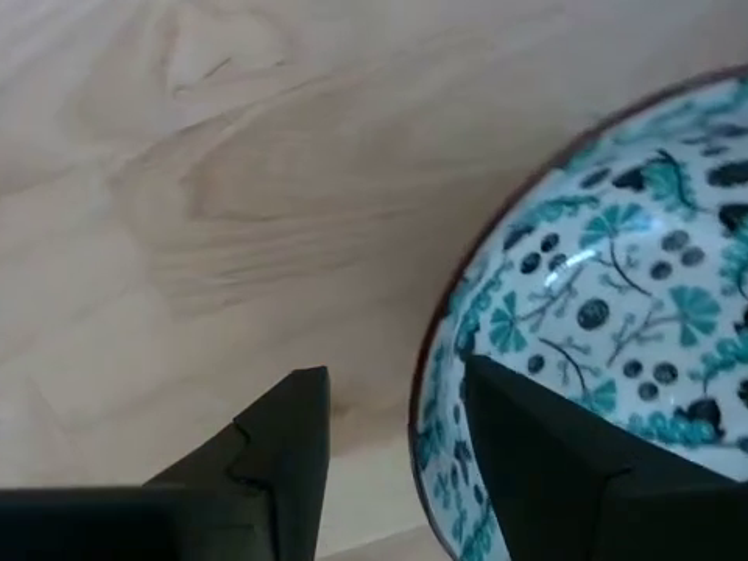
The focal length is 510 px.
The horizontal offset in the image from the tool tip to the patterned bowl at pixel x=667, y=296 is 8.1 cm to the right.
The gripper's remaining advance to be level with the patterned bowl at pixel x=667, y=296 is 3.6 cm.
